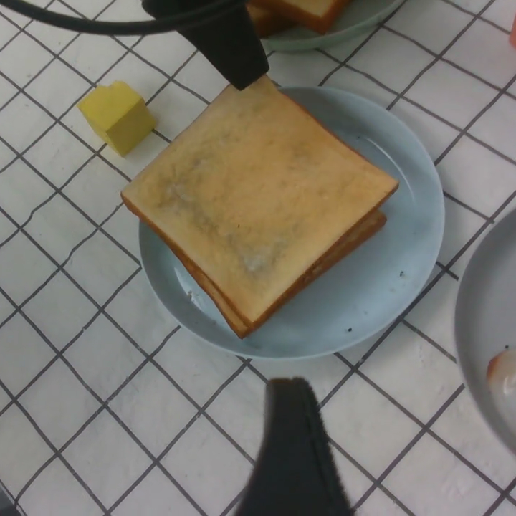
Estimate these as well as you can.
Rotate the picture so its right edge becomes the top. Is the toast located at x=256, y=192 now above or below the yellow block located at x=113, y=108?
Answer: above
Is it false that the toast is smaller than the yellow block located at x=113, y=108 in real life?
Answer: yes
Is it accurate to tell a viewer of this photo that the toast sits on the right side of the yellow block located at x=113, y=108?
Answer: yes
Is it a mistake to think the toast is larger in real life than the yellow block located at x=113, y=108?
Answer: no
